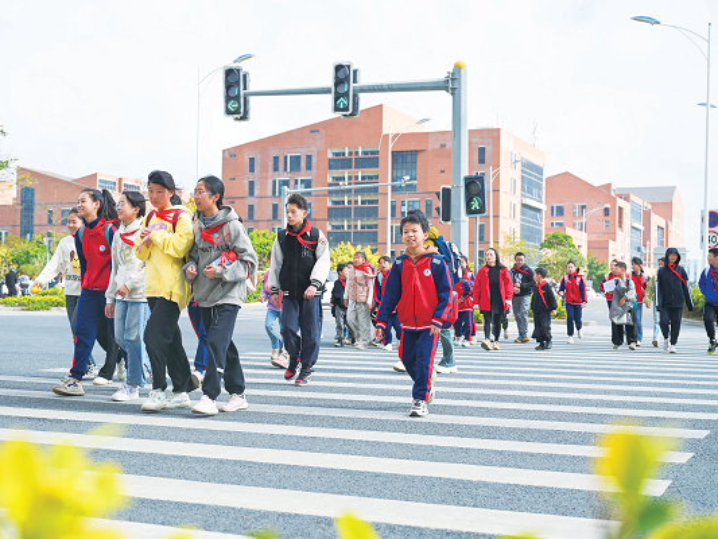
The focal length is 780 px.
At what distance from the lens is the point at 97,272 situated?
24.8 ft

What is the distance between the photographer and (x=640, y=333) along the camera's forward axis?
16596 mm

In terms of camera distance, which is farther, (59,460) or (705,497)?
(705,497)

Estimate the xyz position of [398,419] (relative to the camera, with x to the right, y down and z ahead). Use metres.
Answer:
(0.33, 1.26, 6.49)

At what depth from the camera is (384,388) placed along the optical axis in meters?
8.46

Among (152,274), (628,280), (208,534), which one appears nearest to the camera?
(208,534)

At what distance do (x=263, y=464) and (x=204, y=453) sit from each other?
51 centimetres

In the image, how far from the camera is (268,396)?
7.69 m

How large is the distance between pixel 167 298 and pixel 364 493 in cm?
311

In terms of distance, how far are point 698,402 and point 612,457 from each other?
7.92 metres

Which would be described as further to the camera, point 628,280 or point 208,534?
point 628,280

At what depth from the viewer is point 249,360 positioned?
11466mm

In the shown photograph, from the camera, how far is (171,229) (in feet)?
21.9

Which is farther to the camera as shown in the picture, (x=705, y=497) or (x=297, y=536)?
(x=705, y=497)

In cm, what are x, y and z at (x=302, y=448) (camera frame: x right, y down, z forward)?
(-38, 121, 526)

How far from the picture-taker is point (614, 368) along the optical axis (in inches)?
435

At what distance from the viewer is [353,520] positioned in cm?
58

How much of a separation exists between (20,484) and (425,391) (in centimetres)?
634

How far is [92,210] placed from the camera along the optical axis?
7607 mm

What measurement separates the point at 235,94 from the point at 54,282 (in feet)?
117

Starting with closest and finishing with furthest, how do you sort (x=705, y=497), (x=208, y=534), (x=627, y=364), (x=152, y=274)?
(x=208, y=534) < (x=705, y=497) < (x=152, y=274) < (x=627, y=364)

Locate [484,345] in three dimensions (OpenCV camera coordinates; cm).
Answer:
(227, 138, 1405)

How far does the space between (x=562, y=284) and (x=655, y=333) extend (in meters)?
2.19
